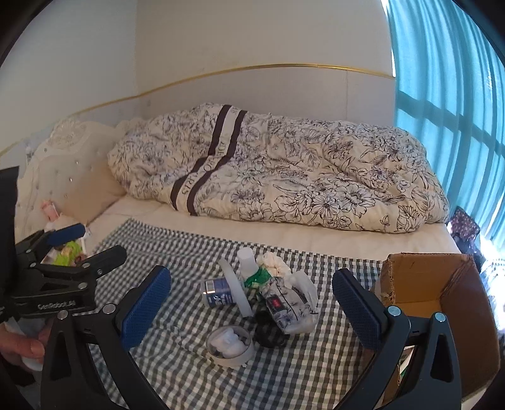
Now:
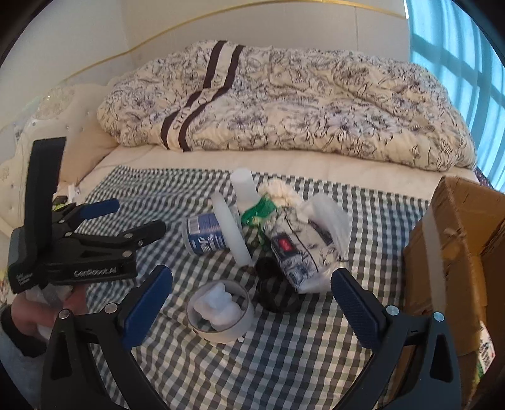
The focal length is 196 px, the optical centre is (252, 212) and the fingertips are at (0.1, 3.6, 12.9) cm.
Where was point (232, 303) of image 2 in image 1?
[238, 341]
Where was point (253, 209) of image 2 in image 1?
[253, 276]
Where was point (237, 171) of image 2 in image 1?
[242, 249]
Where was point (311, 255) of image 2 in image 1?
[293, 309]
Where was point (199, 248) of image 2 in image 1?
[213, 303]
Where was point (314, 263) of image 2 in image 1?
[295, 314]
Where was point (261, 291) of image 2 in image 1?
[258, 333]
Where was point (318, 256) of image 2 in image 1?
[298, 310]
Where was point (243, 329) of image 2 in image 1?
[246, 358]
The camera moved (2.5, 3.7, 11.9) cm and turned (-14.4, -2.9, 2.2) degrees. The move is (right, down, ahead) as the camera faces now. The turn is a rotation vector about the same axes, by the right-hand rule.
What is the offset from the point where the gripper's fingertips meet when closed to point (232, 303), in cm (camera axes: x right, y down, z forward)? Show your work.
Same point in image 1: (238, 341)
Lens distortion: too large to triangulate
Depth by eye ≈ 22.1 cm
Right of the camera ≈ -2.5 cm
Down from the camera ≈ 11.2 cm
From the fingertips = (right, down, depth) − fingertips = (-2.5, 11.2, 22.1) − (0.1, 3.6, 12.9) = (-2.6, 7.6, 9.2) cm
Between the fingers? no
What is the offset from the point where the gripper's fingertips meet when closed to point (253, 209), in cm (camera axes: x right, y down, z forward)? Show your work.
Same point in image 1: (253, 276)
Lens distortion: too large to triangulate
Depth by eye ≈ 30.3 cm
Right of the camera = (x − centre x) × depth ÷ focal length = (253 − 252) × 30.3 ÷ 196 = 0.2 cm
Down from the camera = (y − centre y) × depth ÷ focal length = (209 − 212) × 30.3 ÷ 196 = -0.5 cm
From the fingertips = (right, down, depth) − fingertips = (0.2, -0.5, 30.3) − (0.1, 3.6, 12.9) = (0.1, -4.1, 17.4) cm
Between the fingers? no
